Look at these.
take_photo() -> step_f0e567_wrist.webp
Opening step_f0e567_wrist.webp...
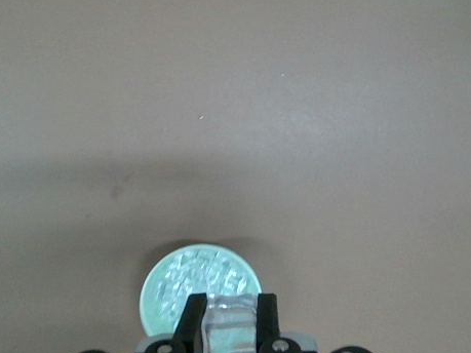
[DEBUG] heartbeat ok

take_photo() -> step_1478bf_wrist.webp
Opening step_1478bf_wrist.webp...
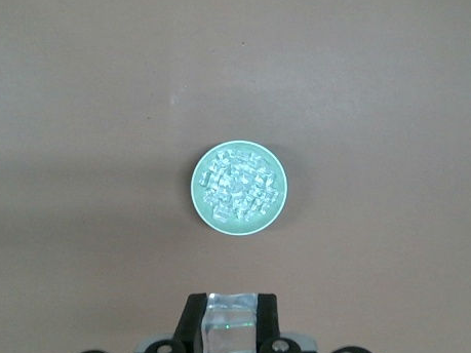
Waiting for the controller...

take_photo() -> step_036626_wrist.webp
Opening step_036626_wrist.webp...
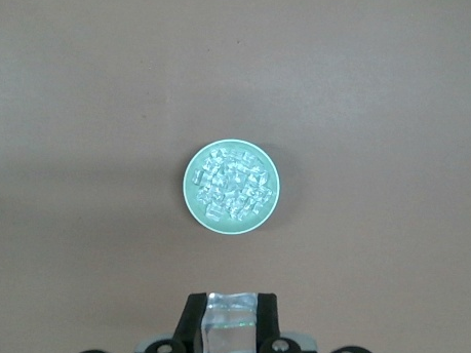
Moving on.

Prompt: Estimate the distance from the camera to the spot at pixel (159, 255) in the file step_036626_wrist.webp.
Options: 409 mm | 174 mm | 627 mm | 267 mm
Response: 627 mm

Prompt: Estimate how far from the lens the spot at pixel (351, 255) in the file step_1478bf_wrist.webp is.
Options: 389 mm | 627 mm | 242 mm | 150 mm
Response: 627 mm

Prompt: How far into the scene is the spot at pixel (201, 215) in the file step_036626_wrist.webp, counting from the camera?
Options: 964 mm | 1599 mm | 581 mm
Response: 581 mm

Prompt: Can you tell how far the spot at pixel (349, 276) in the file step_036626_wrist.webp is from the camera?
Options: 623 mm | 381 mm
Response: 623 mm

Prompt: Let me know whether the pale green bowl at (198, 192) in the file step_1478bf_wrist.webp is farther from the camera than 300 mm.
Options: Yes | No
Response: Yes

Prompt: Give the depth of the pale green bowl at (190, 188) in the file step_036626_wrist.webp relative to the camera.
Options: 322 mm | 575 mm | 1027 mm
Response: 575 mm

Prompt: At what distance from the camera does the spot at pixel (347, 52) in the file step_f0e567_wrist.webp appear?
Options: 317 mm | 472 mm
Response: 472 mm

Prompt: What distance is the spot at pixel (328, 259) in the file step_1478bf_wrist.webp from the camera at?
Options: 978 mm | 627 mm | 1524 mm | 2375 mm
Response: 627 mm

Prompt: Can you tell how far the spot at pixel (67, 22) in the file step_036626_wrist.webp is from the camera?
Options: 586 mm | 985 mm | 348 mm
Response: 586 mm

